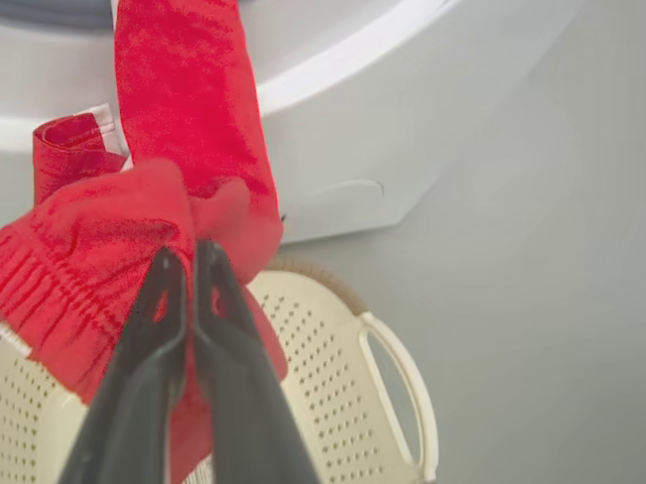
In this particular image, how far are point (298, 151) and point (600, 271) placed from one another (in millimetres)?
468

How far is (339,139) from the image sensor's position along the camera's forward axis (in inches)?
15.63

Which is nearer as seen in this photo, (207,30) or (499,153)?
(207,30)

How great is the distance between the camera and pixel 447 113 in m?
0.420

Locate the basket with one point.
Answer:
(402, 381)

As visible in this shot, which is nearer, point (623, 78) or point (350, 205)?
point (350, 205)

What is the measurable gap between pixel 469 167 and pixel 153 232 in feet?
2.143

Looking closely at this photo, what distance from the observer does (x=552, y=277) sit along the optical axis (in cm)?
66.1

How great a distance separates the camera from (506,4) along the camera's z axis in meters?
0.330

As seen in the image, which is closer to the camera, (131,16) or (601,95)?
(131,16)

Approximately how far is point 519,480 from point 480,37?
1.359ft

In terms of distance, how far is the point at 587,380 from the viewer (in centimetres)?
60.2

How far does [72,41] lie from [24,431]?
1.029 ft

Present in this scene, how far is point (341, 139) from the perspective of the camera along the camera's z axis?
0.398 m

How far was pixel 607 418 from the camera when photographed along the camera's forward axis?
1.923 ft

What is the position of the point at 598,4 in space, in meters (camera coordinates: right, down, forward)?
(0.493, -0.434, 1.001)

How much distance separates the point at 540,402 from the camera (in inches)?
22.59

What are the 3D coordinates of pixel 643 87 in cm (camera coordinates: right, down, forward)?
(50.7, -25.0, 90.7)

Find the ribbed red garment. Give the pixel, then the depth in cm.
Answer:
(184,82), 24.2 cm
